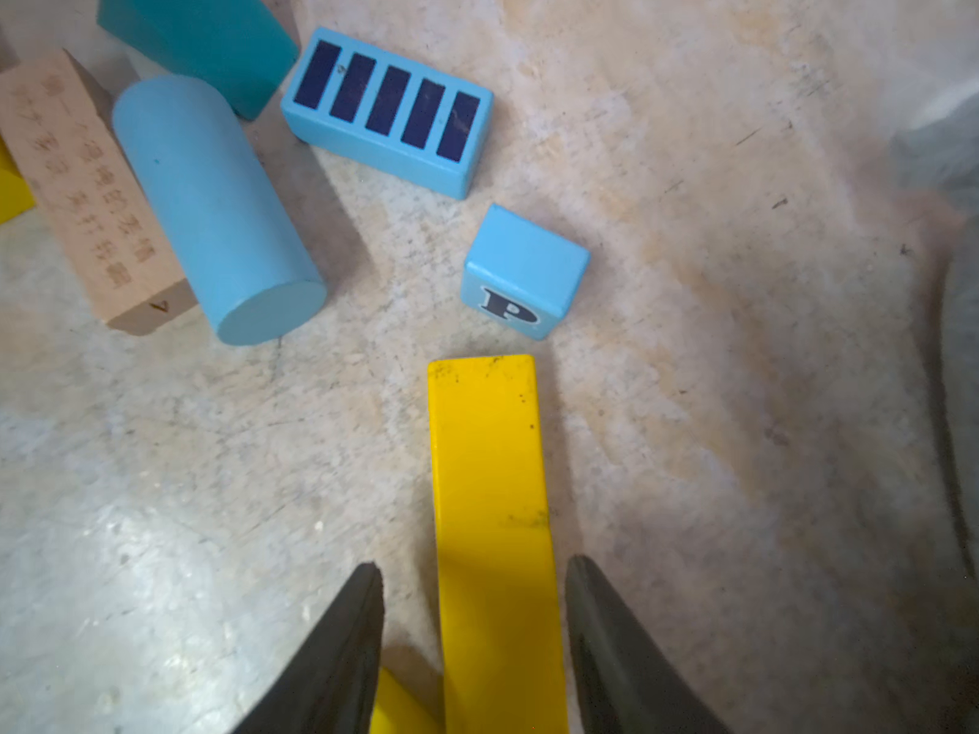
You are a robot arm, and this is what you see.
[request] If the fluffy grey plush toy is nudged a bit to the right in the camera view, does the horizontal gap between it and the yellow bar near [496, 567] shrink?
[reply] no
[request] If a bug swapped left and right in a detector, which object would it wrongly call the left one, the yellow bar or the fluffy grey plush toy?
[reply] the fluffy grey plush toy
